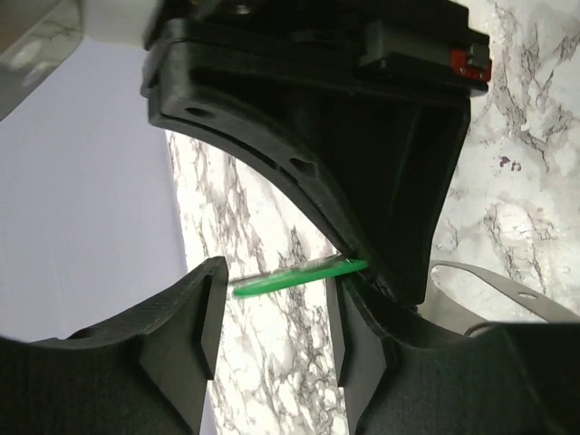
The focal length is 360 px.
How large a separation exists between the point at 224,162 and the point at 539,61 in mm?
464

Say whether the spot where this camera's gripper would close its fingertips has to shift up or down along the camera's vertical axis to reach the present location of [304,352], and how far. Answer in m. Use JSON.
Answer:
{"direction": "down", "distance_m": 0.182}

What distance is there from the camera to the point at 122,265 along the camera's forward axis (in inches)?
26.73

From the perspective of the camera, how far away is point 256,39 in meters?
0.084

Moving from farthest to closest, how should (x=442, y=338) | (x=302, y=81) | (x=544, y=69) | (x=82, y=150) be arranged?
(x=82, y=150) → (x=544, y=69) → (x=302, y=81) → (x=442, y=338)

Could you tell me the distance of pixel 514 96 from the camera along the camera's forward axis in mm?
322

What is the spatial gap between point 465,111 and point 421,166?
0.023 metres

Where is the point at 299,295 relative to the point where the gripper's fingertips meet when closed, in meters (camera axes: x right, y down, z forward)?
(0.017, 0.094, 0.391)

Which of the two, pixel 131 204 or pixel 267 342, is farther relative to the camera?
pixel 131 204

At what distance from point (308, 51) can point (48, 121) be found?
68.5 cm

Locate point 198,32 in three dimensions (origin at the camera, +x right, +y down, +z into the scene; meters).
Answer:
(-0.021, -0.042, 0.079)

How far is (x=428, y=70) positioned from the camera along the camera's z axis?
0.101 m

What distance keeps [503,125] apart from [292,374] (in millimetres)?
463

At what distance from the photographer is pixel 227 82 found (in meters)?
0.087

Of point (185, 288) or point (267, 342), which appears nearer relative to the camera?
point (185, 288)

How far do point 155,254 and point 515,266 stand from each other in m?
0.631

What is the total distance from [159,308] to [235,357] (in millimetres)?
641

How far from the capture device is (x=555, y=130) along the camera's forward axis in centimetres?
30.5

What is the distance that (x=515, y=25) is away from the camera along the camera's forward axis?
0.314 metres

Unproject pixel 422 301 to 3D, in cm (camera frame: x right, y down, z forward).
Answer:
(5.4, 3.3, 14.7)

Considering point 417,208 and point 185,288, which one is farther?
point 417,208

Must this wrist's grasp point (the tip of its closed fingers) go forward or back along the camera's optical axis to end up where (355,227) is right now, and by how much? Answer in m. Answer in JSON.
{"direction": "back", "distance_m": 0.029}

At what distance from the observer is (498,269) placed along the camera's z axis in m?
0.349

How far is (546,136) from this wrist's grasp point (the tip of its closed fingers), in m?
0.296

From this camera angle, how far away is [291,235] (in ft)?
1.760

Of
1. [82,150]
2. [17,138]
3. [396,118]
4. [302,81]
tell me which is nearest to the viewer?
[302,81]

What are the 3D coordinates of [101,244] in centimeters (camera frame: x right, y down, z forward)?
(-35.5, 4.1, 65.5)
